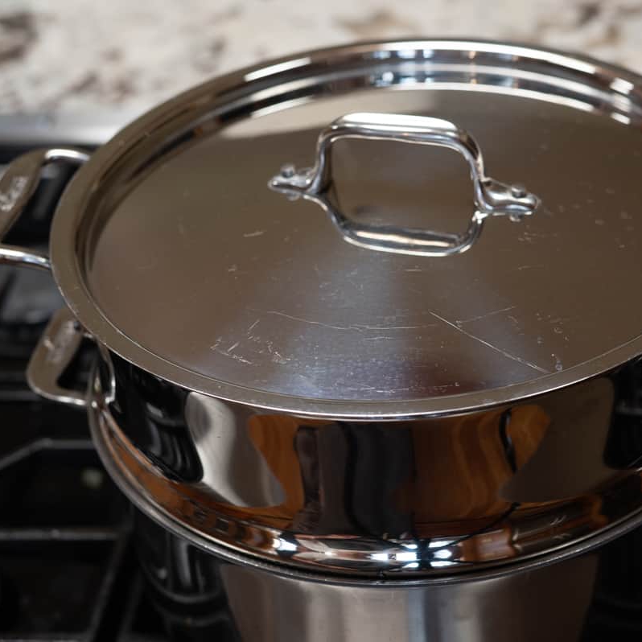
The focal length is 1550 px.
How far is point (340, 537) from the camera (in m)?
0.558
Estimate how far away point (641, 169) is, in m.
0.648
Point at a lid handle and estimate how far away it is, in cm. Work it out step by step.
Position in the image: (415, 134)
Edge pixels: (286, 165), (538, 203)
Size in the image = √((538 - 286)² + (203 - 165)²) = 255 px
True size ≈ 10.1 cm
Distance = focal length × true size / size in the image = 1550 × 10.1 / 255 = 61.4 cm
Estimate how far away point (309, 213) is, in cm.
62.9
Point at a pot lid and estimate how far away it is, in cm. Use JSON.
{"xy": [403, 228], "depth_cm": 61.8}
